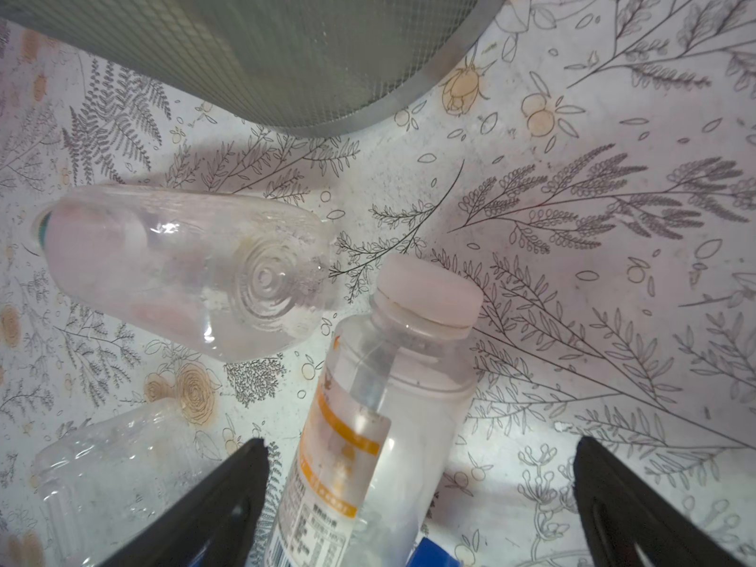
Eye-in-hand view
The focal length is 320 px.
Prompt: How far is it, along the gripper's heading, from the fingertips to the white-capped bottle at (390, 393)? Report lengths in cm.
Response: 1.4

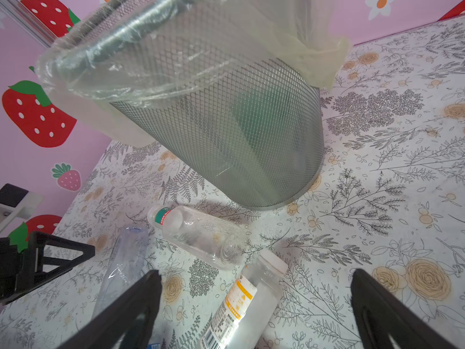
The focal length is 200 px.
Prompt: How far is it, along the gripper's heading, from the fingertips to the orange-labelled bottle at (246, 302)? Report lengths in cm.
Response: 7.8

